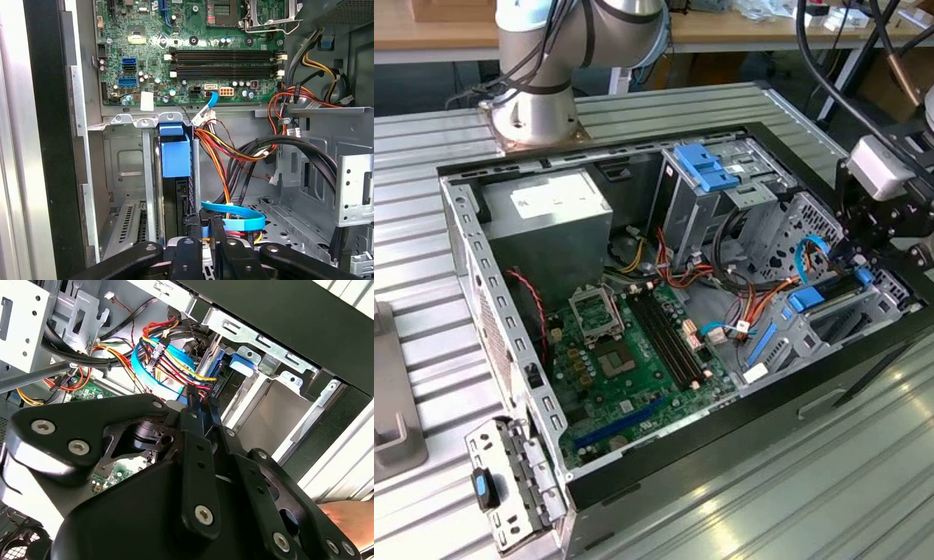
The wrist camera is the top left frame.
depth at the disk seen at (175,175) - 0.175 metres
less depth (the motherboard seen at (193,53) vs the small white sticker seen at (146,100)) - The small white sticker
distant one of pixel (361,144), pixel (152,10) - Pixel (152,10)
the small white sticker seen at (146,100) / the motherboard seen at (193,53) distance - 0.102 metres
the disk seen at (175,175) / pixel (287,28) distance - 0.263 metres
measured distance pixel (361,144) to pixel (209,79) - 0.186 metres
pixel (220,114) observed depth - 0.334 metres
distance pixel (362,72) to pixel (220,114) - 0.212 metres
